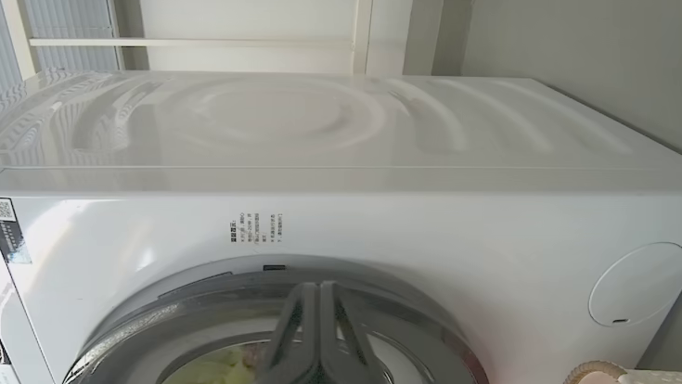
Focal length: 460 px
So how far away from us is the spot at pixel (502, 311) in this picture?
About 44cm from the camera.

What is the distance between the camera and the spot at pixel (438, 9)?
The camera is 104cm from the spot at pixel (438, 9).

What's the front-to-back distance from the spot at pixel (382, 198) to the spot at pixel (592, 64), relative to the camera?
Around 28cm, I think.

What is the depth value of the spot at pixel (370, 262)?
Looks like 39cm.

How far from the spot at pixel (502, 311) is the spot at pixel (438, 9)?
Roughly 79cm.

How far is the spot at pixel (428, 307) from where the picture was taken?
The camera is 40cm from the spot at pixel (428, 307).

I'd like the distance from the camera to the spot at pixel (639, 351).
About 49cm from the camera.

